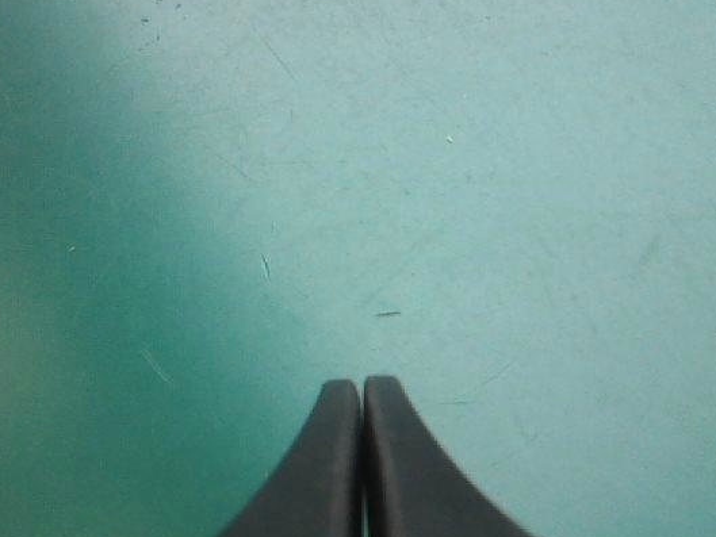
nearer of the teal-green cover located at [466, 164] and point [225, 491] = Point [225, 491]
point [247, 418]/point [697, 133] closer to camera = Point [247, 418]
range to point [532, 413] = 23.5 centimetres
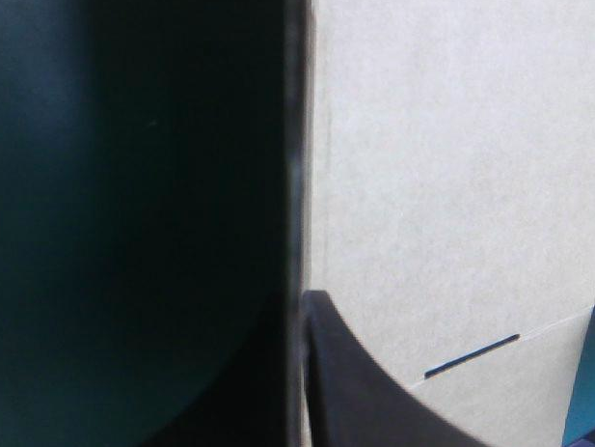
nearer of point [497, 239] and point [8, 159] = Point [8, 159]
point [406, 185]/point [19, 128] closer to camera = Point [19, 128]
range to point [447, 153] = 17.4 centimetres
